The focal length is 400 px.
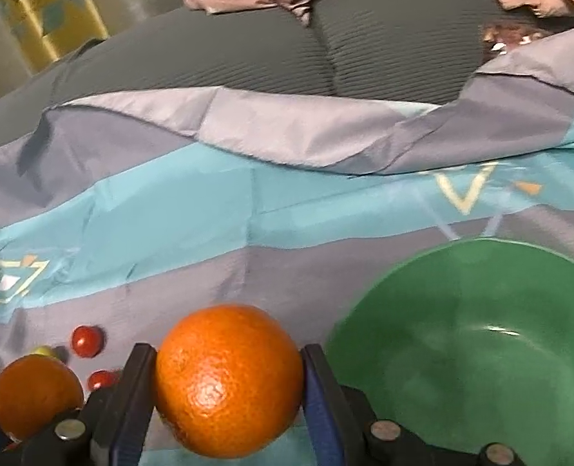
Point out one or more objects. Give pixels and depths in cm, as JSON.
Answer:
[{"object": "green bowl", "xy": [545, 286], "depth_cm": 21.8}]

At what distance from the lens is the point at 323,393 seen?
0.296ft

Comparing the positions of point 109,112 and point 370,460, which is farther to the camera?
point 109,112

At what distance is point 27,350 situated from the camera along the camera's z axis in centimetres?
34.4

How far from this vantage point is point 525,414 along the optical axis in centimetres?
20.8

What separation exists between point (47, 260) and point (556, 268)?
0.564 m

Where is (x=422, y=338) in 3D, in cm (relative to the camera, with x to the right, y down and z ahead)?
(9.6, 7.2, 25.9)

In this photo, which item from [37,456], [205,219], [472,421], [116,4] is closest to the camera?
[37,456]

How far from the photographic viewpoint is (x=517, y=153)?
0.382m

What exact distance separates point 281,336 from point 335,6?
0.506 m

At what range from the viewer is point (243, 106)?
1.560 feet

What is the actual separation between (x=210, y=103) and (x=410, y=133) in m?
0.254

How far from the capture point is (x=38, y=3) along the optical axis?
2.300 feet

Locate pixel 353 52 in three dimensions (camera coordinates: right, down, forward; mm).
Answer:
(94, -240, 485)

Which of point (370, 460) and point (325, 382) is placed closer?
point (370, 460)

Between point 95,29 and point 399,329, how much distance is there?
0.999 m

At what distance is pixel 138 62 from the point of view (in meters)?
0.501

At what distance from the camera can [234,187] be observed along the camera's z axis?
1.543ft
